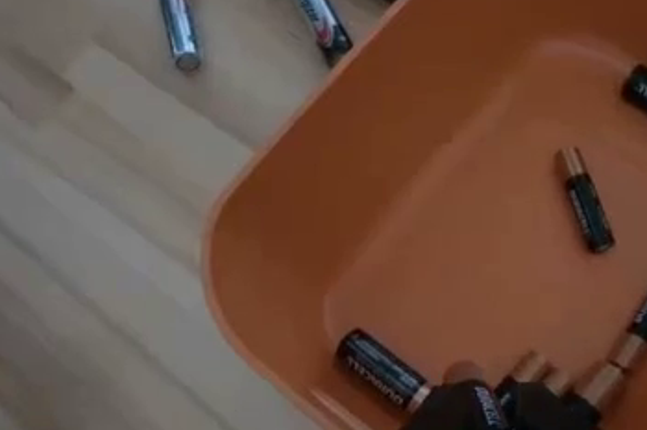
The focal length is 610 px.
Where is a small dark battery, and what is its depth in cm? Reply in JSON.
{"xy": [570, 161], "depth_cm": 23.6}
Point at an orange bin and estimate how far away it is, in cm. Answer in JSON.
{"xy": [394, 227], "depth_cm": 24.1}
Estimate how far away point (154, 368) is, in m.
0.234
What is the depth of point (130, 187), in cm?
25.6
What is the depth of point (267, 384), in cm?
23.0
